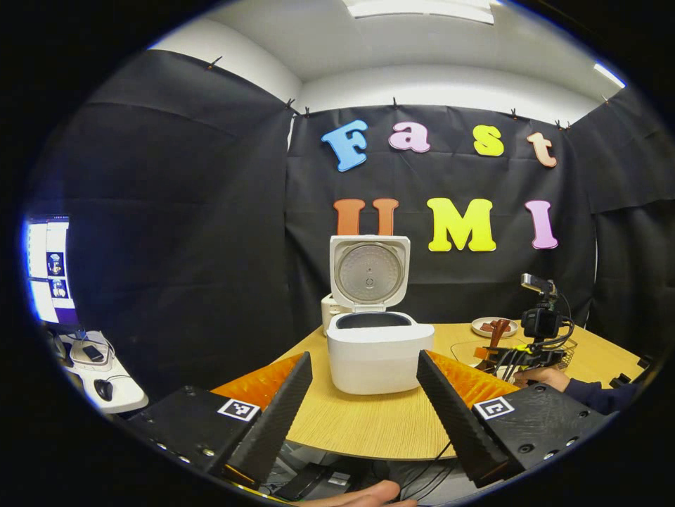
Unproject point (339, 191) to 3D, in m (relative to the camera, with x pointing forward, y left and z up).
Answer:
(1.067, -0.006, 0.343)

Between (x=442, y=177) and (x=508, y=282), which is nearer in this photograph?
(x=508, y=282)

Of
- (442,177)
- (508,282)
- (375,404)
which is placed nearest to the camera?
(375,404)

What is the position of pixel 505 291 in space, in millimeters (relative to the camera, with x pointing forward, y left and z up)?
(814, -774, -201)

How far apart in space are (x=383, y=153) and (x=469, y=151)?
0.460 m

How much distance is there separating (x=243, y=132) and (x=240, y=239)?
581 millimetres

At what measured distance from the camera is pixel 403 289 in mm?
639

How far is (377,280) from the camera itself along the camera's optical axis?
0.647 m

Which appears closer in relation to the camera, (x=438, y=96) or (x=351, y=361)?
(x=351, y=361)

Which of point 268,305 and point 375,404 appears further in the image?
point 268,305

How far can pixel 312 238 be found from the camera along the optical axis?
1.066 metres

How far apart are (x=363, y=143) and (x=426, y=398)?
123.1 cm

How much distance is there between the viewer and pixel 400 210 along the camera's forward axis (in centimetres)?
99.4

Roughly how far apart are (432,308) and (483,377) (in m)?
0.930

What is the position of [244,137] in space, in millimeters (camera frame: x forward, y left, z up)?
(860, 461, 608)

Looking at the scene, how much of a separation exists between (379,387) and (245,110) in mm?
1323

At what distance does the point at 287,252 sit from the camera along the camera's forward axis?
1086 mm

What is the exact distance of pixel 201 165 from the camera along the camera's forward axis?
71.8cm

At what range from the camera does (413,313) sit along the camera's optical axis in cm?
94.4

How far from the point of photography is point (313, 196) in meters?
1.082

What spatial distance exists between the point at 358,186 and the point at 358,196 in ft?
0.193

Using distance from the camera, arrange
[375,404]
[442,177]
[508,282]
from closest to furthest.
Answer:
[375,404]
[508,282]
[442,177]

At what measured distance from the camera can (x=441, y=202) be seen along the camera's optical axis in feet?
3.119
